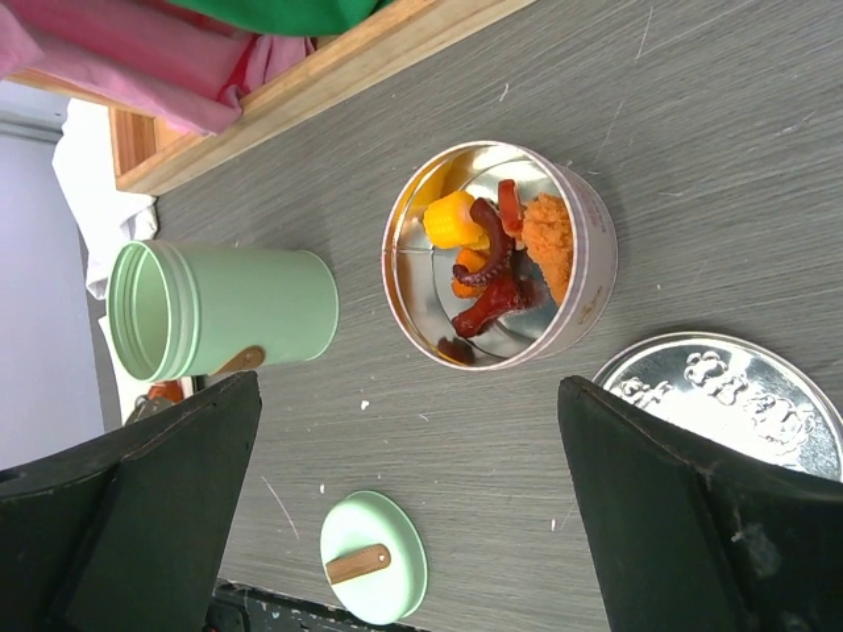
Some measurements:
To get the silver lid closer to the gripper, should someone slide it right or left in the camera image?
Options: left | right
left
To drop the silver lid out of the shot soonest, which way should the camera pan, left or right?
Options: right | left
left
